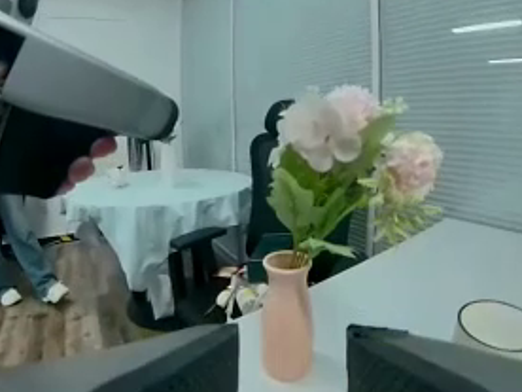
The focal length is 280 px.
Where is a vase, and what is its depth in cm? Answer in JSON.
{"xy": [286, 351], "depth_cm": 26.2}
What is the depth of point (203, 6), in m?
2.07
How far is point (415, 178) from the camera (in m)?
0.17
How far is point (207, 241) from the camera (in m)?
1.03
